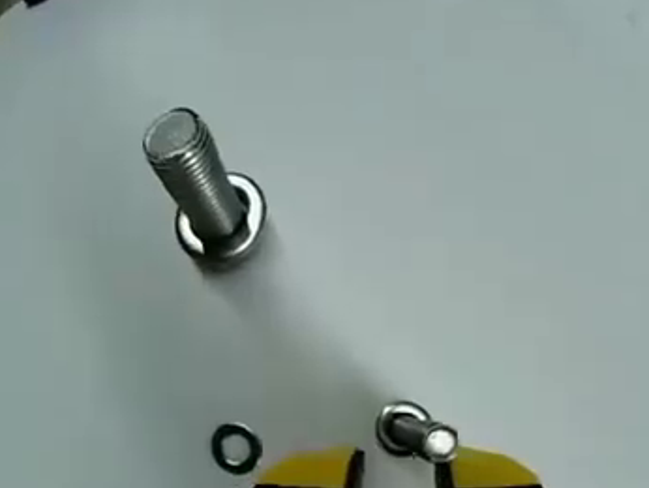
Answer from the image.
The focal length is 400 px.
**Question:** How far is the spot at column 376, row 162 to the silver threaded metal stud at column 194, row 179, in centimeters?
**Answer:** 9.0 centimeters

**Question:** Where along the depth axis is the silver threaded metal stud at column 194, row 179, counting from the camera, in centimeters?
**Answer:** 11.2 centimeters

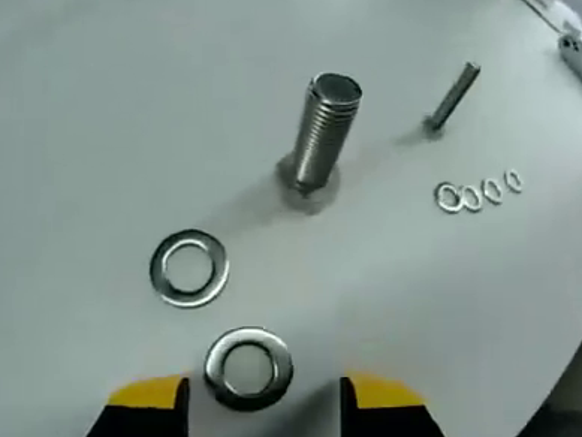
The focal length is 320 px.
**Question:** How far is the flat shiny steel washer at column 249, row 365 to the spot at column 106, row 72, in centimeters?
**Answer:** 20.8 centimeters

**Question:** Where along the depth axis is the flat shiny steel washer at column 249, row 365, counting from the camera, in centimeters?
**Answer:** 12.2 centimeters

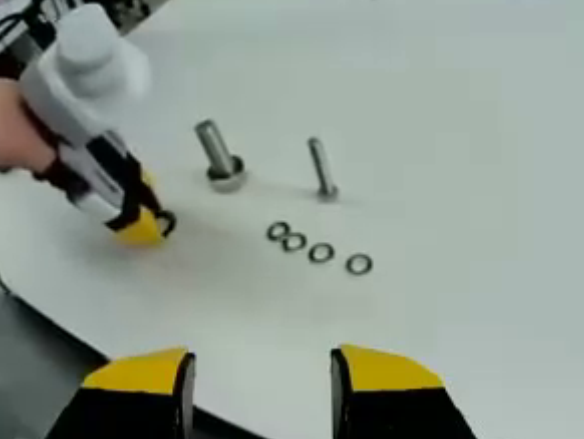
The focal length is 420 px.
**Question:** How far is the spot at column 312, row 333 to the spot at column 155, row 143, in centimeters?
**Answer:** 29.7 centimeters

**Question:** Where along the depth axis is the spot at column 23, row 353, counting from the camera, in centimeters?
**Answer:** 31.4 centimeters

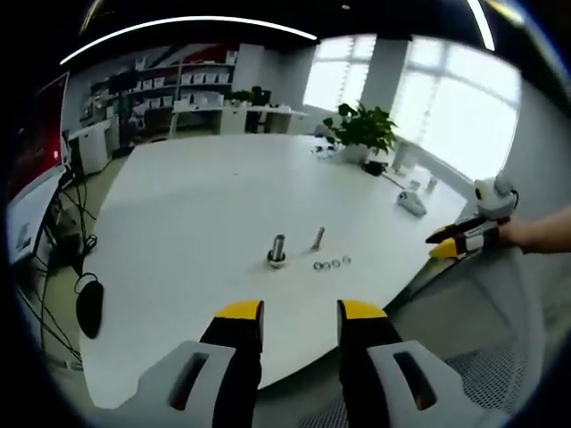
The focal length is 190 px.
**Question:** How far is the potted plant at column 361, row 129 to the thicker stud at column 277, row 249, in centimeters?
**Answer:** 84.8 centimeters

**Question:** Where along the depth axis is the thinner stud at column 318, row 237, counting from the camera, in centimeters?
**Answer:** 38.6 centimeters

